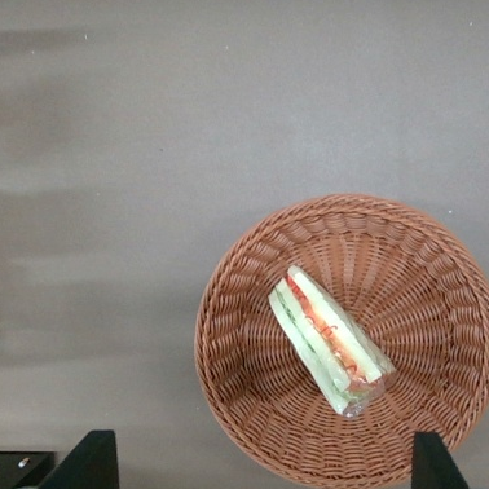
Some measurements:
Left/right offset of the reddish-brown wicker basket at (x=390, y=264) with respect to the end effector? right: 99 mm
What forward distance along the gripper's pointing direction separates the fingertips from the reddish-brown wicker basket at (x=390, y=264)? 352 mm
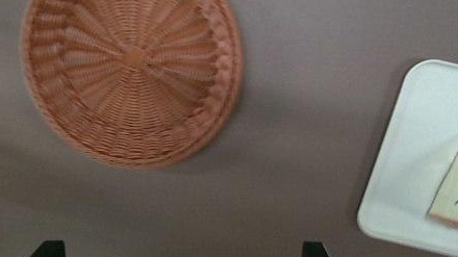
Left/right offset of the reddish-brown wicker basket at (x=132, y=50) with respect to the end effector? left: 102 mm
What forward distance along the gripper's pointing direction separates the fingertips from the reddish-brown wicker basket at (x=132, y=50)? 411 mm
